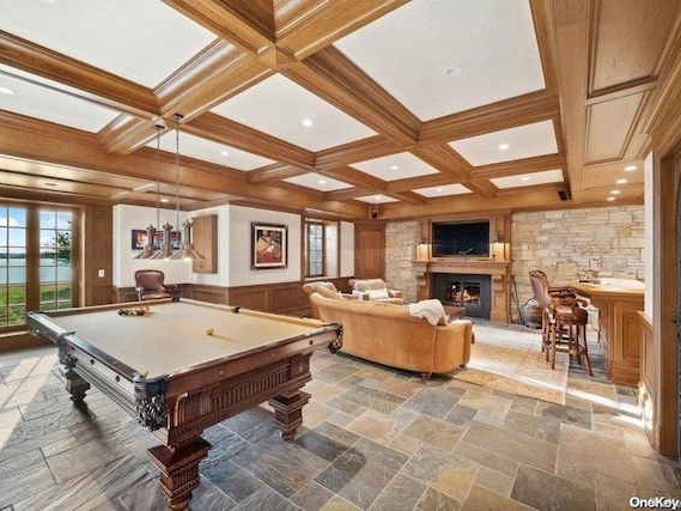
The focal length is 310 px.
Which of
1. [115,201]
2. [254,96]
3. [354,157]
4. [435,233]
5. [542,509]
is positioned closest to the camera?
[542,509]

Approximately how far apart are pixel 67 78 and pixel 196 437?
2617 millimetres

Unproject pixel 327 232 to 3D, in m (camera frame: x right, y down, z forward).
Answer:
(-0.35, -0.60, 8.26)

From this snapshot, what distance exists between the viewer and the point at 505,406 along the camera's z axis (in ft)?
10.1

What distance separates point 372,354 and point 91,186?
15.6 feet

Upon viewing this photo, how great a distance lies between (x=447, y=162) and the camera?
429cm

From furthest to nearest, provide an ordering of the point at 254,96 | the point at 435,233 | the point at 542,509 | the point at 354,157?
the point at 435,233, the point at 354,157, the point at 254,96, the point at 542,509

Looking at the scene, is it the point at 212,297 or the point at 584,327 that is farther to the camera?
the point at 212,297

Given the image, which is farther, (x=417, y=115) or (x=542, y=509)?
(x=417, y=115)

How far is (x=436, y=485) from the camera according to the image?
2.04 metres

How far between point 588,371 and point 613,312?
79cm

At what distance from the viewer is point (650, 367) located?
9.08ft

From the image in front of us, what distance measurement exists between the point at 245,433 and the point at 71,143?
11.6 feet

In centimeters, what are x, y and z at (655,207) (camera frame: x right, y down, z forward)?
(240, -37, 243)

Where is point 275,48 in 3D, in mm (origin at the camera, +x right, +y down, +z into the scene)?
(-384, -1226, 1854)

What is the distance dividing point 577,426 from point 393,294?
5.07m

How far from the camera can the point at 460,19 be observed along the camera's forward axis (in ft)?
5.96

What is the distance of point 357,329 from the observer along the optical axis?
4234mm

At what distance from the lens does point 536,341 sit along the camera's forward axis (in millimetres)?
5380

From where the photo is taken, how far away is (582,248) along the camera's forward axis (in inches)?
246

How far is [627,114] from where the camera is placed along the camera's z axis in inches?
93.0

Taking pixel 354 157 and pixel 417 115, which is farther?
pixel 354 157

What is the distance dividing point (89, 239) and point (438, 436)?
631 centimetres
